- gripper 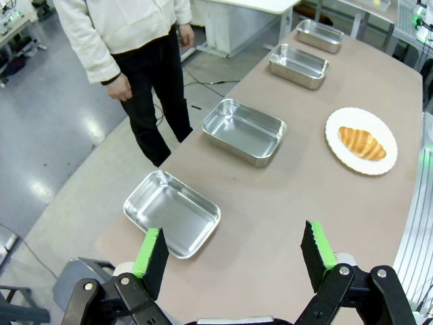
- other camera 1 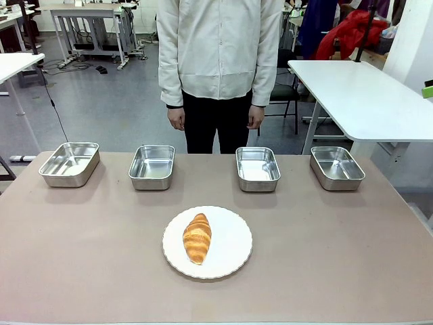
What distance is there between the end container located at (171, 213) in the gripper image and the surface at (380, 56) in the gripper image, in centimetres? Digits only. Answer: 100.4
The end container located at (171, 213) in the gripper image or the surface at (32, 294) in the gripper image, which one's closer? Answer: end container located at (171, 213) in the gripper image
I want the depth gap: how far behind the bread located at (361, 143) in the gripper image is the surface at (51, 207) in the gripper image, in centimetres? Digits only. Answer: 102.3
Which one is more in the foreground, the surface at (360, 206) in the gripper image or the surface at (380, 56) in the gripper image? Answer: surface at (360, 206) in the gripper image
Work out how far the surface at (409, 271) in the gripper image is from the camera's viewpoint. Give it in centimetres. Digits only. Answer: 52.2
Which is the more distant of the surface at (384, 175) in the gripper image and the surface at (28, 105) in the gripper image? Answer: surface at (28, 105) in the gripper image
